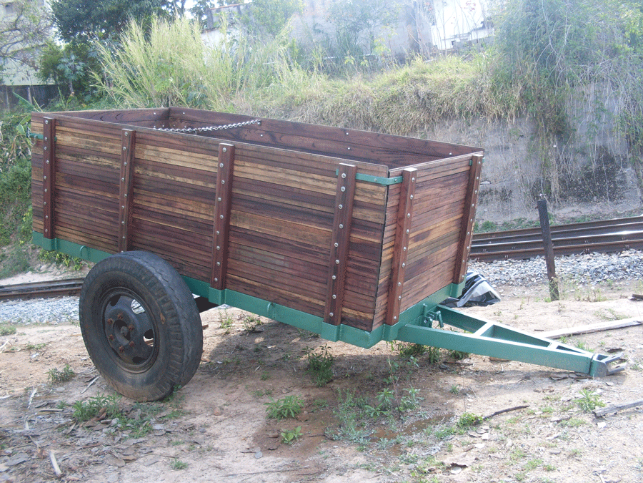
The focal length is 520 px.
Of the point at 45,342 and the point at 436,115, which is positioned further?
the point at 436,115

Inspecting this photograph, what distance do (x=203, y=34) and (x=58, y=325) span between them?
57.8ft

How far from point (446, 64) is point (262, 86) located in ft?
15.9

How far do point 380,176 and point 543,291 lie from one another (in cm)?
470

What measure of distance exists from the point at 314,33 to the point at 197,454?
17.5 metres

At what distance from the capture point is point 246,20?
1830cm

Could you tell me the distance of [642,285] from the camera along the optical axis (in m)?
6.29

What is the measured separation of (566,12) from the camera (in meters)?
11.4

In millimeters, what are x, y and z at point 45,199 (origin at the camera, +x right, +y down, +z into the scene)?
(-2522, -385, 4758)

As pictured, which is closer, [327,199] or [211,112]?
[327,199]

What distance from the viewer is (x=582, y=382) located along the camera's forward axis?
11.9ft

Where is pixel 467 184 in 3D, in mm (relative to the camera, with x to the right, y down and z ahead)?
(1130, -436, 4027)

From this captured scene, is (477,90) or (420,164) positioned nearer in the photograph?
(420,164)

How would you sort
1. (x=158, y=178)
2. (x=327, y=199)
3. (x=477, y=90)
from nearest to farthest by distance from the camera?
1. (x=327, y=199)
2. (x=158, y=178)
3. (x=477, y=90)

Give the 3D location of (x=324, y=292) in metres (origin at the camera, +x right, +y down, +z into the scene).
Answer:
(0.02, 0.33, 3.42)

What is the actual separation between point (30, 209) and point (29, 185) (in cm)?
89

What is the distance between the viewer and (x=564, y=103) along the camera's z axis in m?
11.9

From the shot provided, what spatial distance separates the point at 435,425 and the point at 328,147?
2.92 metres

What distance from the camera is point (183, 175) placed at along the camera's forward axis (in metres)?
3.93

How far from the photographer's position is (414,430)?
3.47 meters

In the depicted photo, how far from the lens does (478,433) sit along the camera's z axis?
3.31 metres

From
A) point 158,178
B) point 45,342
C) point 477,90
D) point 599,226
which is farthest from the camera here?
point 477,90

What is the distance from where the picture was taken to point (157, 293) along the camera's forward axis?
3721 millimetres
